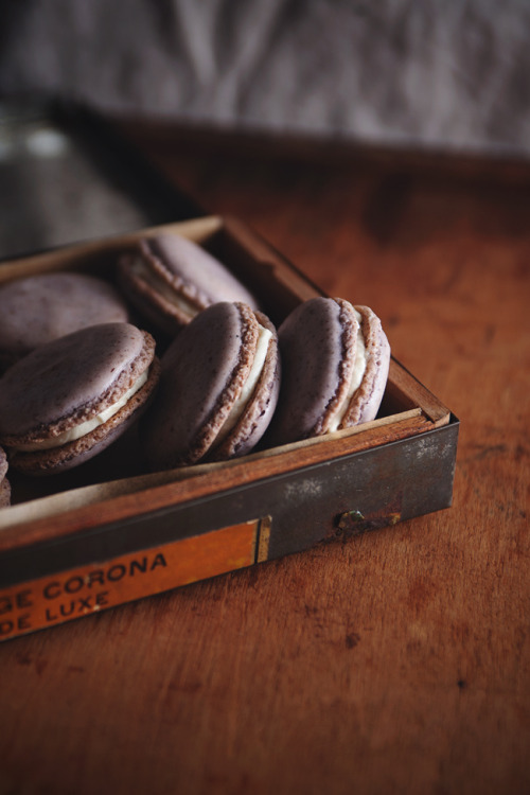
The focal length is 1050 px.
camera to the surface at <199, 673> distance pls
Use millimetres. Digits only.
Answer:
240
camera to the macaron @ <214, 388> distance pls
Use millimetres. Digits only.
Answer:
255
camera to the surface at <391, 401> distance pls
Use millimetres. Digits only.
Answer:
270
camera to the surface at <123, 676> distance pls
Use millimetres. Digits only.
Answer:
239
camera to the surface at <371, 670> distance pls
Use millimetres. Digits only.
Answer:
242
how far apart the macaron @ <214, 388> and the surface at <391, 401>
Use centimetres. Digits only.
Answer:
4.7
